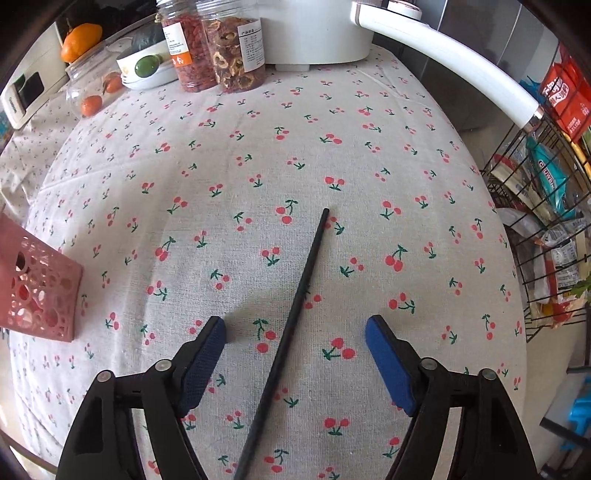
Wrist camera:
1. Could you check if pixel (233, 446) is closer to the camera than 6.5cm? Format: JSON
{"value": false}
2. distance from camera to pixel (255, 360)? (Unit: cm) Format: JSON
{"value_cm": 11.2}
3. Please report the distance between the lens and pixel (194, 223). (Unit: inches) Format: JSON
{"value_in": 5.5}
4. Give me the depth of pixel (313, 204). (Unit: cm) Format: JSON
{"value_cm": 14.5}
